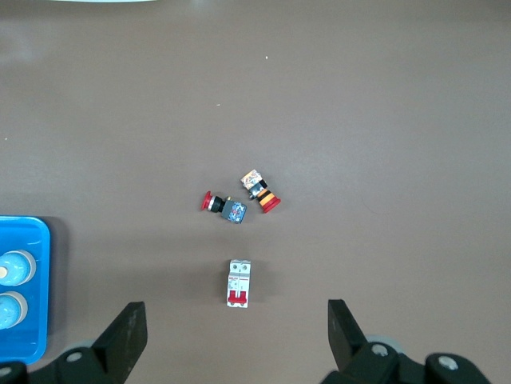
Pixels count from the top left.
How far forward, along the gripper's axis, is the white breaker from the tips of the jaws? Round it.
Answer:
34 cm
